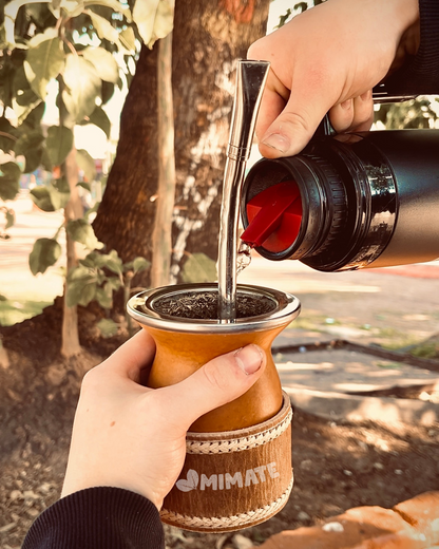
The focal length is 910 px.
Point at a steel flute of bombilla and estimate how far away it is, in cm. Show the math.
Pixel: (235, 178)
Edges: (221, 320), (250, 62)
Apparent size = √((250 − 221)² + (320 − 62)²) = 260 px
True size ≈ 13.4 cm
Distance from the camera = focal length × true size ÷ apparent size = 910 × 13.4 ÷ 260 = 46.9 cm
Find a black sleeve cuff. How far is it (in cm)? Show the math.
Pixel: (98, 522)
Edges: (31, 527), (159, 518)
Apparent size = √((159 − 31)² + (527 − 518)²) = 128 px
True size ≈ 6.6 cm
Distance from the camera = focal length × true size ÷ apparent size = 910 × 6.6 ÷ 128 = 46.9 cm
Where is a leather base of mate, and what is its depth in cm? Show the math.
Pixel: (233, 477)
Edges: (169, 524), (290, 434)
Apparent size = √((290 − 169)² + (524 − 434)²) = 151 px
True size ≈ 8.0 cm
Distance from the camera = focal length × true size ÷ apparent size = 910 × 8.0 ÷ 151 = 48.2 cm
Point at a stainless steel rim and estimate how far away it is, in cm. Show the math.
Pixel: (194, 325)
Edges: (127, 308), (298, 310)
Apparent size = √((298 − 127)² + (310 − 308)²) = 171 px
True size ≈ 8.8 cm
Distance from the camera = focal length × true size ÷ apparent size = 910 × 8.8 ÷ 171 = 46.8 cm
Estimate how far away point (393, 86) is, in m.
0.60
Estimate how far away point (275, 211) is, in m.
0.49
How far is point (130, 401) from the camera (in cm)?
48.4
